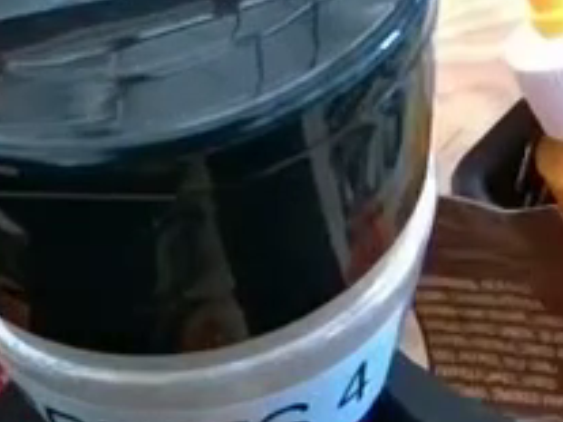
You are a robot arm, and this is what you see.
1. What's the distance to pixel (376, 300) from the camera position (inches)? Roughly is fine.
Around 3in.
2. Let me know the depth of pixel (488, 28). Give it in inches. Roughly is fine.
Close to 9in.
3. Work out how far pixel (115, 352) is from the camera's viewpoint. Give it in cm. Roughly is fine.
I'd say 6cm.
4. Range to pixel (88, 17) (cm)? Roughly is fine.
The depth is 6cm.
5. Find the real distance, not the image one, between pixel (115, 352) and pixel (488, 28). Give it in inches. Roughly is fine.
Straight line: 7in.
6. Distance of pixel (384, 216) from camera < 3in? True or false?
True
